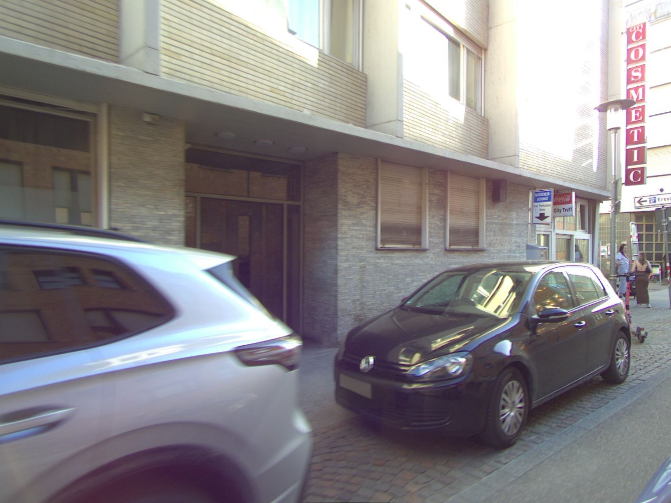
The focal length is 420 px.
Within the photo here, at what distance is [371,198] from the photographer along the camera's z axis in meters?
7.14

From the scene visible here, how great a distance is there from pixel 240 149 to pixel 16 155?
284cm

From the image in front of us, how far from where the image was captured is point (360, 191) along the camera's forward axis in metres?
6.98

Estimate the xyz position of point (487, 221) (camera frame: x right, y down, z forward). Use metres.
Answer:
(3.36, -0.64, 9.01)

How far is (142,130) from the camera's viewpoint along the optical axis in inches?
194

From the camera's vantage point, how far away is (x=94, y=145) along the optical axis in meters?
4.83

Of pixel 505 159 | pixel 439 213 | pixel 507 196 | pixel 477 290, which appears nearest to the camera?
pixel 477 290

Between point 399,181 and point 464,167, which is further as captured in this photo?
point 464,167

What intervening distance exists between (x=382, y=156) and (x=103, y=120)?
427 centimetres

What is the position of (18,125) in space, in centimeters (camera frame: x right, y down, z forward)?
(-338, -129, 457)

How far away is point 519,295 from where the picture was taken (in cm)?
388

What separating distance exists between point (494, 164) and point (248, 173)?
5098mm

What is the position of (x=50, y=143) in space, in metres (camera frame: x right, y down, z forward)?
(-3.15, -1.16, 4.74)

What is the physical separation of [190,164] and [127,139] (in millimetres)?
4531

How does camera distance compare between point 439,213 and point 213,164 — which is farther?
point 213,164

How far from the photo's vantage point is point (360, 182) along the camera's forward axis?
699 cm

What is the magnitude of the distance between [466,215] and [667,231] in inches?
787

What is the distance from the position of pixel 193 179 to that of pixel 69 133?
21.4 ft

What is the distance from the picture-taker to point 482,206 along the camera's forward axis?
29.5ft

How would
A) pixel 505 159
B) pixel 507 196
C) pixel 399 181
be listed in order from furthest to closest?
pixel 507 196 → pixel 505 159 → pixel 399 181

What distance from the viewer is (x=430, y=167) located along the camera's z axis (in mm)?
7968

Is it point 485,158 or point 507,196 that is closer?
point 485,158

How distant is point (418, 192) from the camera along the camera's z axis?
794 cm
